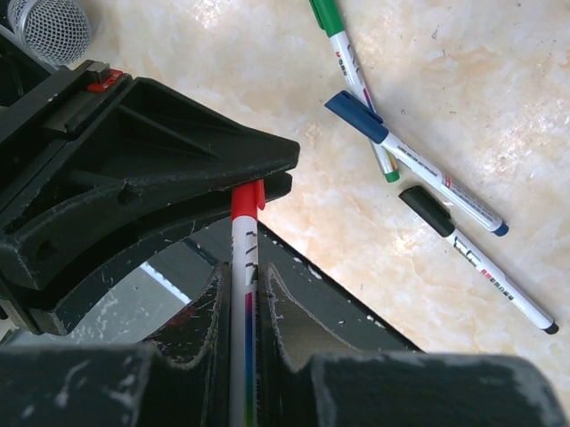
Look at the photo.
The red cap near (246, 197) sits 6.3 in from the camera.
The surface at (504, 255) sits 10.6 in from the camera.
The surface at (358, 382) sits 1.3 in from the camera.
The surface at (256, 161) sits 6.5 in from the camera.
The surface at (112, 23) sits 11.1 in from the camera.
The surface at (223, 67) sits 10.7 in from the camera.
